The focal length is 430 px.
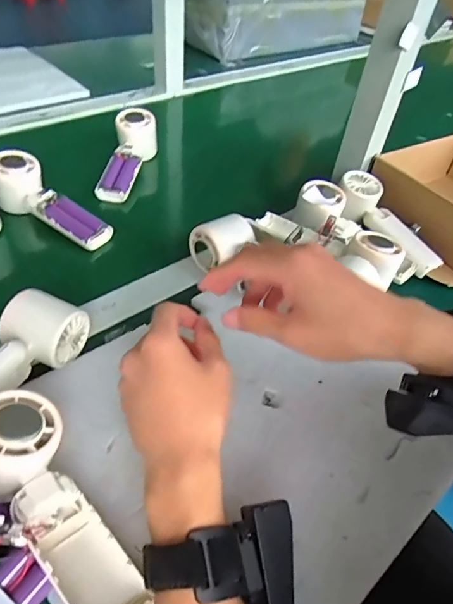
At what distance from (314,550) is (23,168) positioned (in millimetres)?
503

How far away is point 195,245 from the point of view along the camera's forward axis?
18.91 inches

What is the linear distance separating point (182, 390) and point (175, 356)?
2.4cm

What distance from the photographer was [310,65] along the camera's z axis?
1101mm

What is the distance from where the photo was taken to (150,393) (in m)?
0.267

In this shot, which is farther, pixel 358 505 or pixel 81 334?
pixel 81 334

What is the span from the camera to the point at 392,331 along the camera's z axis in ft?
0.878

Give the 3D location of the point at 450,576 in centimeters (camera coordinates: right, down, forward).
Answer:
(24.7, 30.3, 45.7)

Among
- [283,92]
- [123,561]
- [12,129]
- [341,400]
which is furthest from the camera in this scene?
[283,92]

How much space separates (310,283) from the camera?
266 millimetres

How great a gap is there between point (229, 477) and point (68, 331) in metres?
0.181

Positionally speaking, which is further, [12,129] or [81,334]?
[12,129]

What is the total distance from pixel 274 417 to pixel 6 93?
73.4 centimetres

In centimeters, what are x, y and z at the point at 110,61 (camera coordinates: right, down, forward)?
(-27.0, -55.8, 102.5)

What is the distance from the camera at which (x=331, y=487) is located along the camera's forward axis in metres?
0.321

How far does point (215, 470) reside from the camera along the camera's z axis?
0.250 m

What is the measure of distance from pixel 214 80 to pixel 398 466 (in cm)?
90.5

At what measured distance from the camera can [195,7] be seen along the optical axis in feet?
3.209

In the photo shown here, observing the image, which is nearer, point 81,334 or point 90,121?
point 81,334

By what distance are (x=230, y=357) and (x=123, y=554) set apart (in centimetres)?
18.0

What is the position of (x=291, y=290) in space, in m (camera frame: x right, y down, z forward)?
(0.041, -0.007, 0.270)

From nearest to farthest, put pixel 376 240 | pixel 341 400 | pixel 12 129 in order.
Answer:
pixel 341 400
pixel 376 240
pixel 12 129

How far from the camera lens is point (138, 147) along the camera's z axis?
0.637 m
